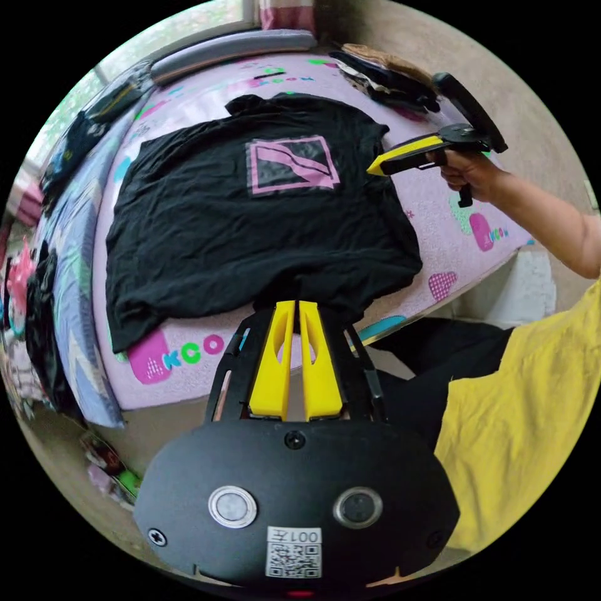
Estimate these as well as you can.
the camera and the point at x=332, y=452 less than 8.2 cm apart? yes
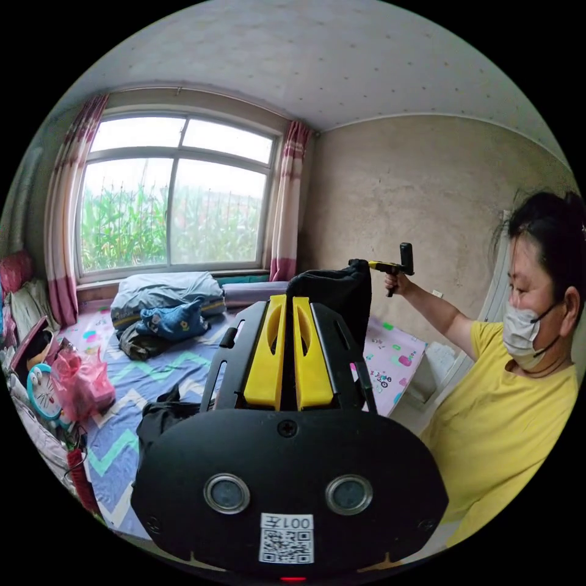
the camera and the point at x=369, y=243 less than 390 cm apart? yes
